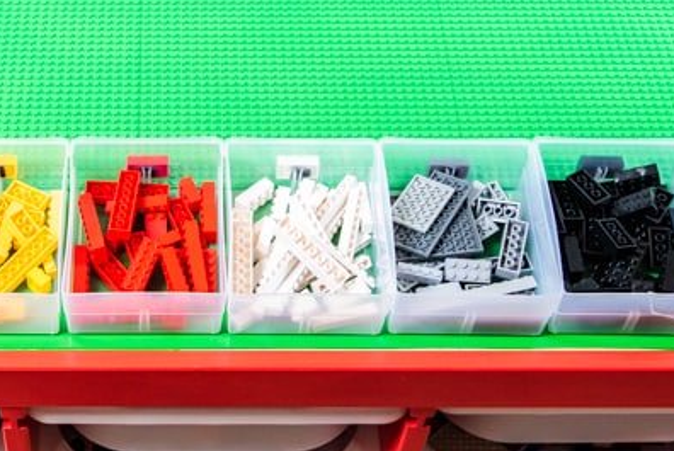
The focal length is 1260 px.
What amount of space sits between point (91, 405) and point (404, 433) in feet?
1.17

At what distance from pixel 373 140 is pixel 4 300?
471mm

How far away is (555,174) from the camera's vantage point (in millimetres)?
1508

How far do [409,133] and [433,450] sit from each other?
41 cm

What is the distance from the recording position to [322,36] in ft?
5.25

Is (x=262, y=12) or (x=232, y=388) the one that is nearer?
(x=232, y=388)

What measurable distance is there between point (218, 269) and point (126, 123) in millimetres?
254

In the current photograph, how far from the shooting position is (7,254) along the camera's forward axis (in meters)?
1.36

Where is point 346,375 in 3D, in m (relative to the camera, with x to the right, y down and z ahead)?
(0.01, 0.16, 1.33)

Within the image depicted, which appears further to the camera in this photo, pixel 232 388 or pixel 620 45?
pixel 620 45

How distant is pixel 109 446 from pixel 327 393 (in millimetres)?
304

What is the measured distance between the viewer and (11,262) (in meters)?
1.34

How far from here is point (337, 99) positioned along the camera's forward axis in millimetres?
1541

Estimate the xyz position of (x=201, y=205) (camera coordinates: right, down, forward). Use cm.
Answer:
(-15, -2, 140)

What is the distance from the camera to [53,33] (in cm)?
156

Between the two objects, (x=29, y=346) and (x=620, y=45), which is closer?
(x=29, y=346)

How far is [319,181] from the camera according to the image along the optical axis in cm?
149

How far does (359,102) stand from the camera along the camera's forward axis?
5.05 ft

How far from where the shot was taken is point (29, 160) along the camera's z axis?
1419 mm

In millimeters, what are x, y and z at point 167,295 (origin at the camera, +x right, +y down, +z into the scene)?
(-175, 72, 1286)

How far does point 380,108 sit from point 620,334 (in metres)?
0.39
